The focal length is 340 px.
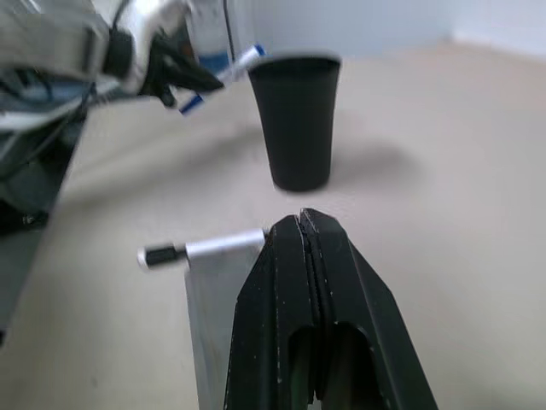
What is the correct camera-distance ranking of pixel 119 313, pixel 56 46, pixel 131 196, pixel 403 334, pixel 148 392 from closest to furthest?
1. pixel 403 334
2. pixel 148 392
3. pixel 119 313
4. pixel 56 46
5. pixel 131 196

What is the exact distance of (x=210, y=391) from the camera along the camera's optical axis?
16.5 cm

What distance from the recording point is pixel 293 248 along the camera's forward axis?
0.073 meters

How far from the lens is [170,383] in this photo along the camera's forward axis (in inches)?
7.85

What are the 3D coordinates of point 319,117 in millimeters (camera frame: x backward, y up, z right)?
(-295, 75, 43)

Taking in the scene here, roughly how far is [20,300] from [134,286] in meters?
0.093

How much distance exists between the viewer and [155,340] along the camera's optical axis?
224mm

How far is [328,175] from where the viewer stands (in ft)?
1.137

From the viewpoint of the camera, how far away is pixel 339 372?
62mm

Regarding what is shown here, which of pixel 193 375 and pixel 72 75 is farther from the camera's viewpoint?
pixel 72 75

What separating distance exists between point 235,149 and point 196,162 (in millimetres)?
52

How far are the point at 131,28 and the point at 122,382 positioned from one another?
0.317m

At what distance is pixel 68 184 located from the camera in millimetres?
408

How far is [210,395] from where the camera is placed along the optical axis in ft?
0.536

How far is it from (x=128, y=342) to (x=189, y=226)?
0.390 ft

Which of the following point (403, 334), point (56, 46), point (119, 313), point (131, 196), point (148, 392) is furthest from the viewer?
point (131, 196)

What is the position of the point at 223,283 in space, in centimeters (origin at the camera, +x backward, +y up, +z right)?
(-22.2, -5.2, -3.0)

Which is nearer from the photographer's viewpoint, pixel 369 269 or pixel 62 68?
pixel 369 269

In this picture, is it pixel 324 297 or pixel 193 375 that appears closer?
pixel 324 297

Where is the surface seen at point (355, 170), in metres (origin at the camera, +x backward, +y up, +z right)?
(-0.366, 0.036, 0.092)

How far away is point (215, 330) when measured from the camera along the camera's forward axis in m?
0.193

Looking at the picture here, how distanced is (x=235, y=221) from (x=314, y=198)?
0.262ft

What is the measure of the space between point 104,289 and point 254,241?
124 mm
